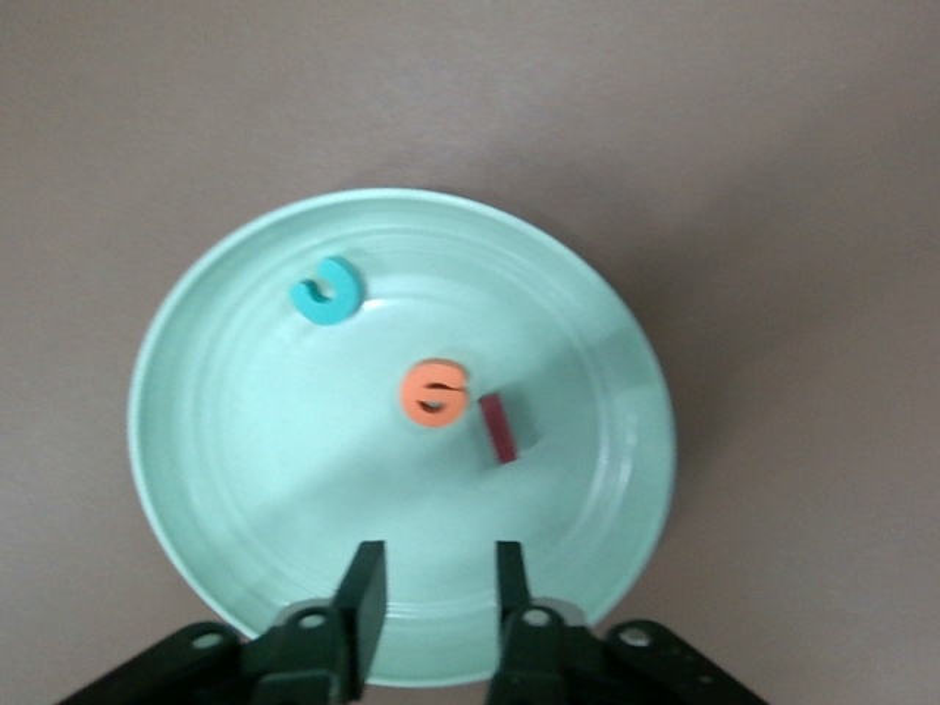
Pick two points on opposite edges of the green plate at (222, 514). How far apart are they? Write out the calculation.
Actual size ≈ 19.5 cm
Opposite edges: (148, 334), (659, 535)
Size in pixels = √((659 − 148)² + (535 − 334)²) = 549 px
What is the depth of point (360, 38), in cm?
19.1
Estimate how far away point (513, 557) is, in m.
0.15
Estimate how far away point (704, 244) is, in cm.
20.6
